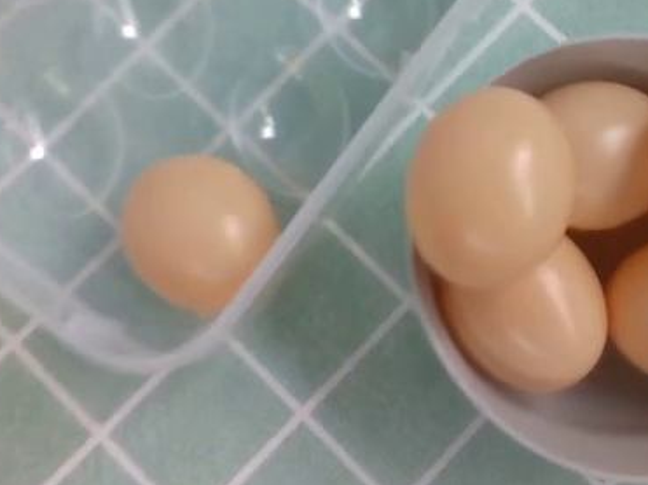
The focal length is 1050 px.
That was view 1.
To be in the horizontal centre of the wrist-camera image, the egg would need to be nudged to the right.
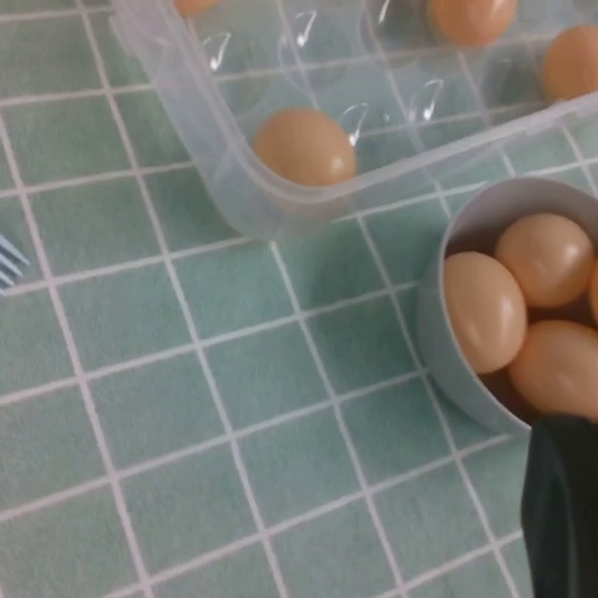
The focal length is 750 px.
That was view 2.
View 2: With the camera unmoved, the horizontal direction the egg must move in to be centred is left.
